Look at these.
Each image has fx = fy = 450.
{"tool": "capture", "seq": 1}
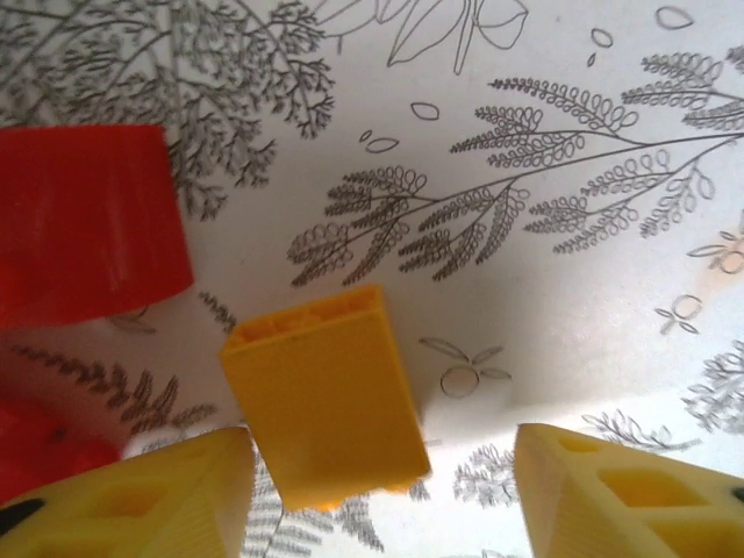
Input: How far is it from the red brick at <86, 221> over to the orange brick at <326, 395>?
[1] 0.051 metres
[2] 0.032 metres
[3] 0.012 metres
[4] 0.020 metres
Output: [1] 0.051 metres
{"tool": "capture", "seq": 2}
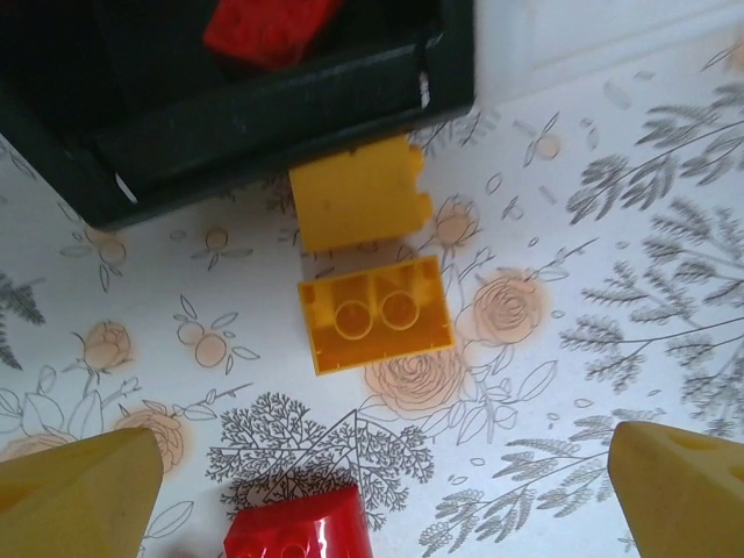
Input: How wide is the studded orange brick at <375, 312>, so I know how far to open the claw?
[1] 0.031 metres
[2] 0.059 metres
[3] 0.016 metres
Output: [1] 0.031 metres
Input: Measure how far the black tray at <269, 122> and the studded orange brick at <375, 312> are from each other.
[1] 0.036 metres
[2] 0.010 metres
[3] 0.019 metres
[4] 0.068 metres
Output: [4] 0.068 metres
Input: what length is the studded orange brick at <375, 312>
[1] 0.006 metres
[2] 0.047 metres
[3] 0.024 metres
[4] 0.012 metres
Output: [2] 0.047 metres
